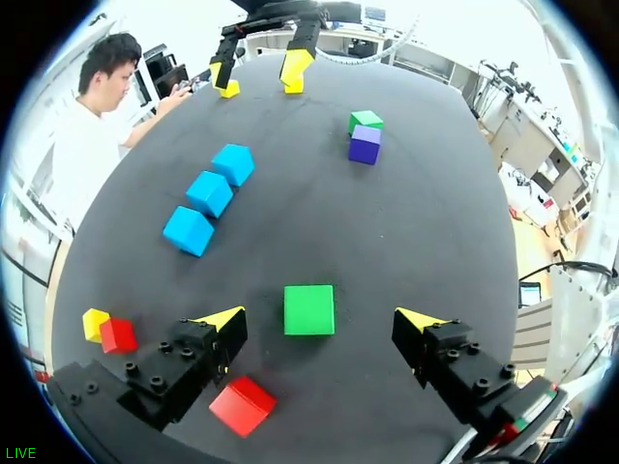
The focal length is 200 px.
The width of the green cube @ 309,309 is 30 millimetres.
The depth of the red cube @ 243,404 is 87 millimetres.
